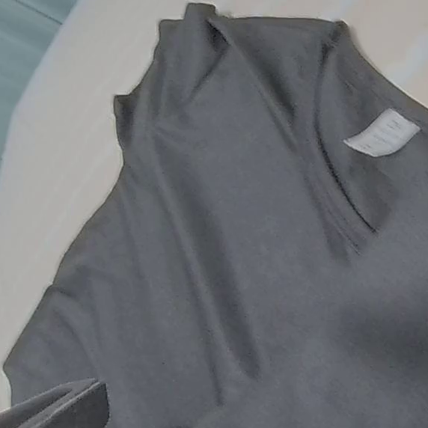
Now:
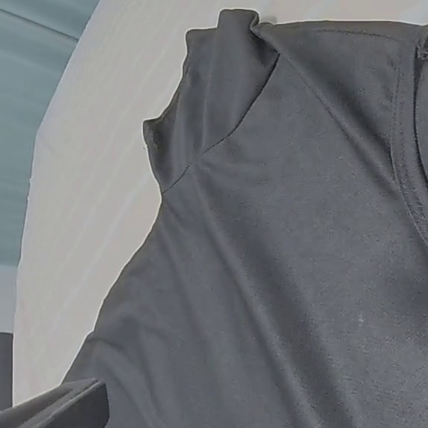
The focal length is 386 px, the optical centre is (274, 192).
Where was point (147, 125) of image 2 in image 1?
[117, 100]
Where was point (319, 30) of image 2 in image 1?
[259, 23]
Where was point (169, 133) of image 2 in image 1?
[134, 107]
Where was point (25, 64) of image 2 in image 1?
[8, 40]
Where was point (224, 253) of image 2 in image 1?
[166, 201]
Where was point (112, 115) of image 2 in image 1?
[87, 91]
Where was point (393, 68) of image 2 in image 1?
[307, 53]
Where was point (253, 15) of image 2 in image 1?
[211, 8]
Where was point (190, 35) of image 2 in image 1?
[162, 24]
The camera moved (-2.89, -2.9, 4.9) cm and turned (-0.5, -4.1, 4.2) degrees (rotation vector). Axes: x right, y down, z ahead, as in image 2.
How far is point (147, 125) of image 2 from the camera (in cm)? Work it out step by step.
Match in image 1: (117, 100)
Lens distortion: too large to triangulate
Depth ≈ 36.6 cm
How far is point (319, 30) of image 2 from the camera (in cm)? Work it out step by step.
Match in image 1: (259, 23)
Lens distortion: too large to triangulate
Depth ≈ 22.8 cm
